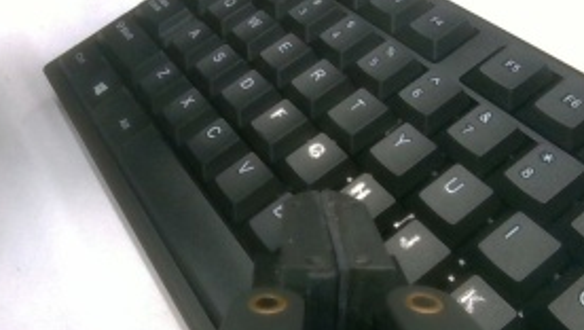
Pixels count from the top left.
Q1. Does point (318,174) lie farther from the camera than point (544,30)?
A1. no

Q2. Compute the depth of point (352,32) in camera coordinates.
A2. 0.156 m

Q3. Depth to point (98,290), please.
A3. 0.142 m

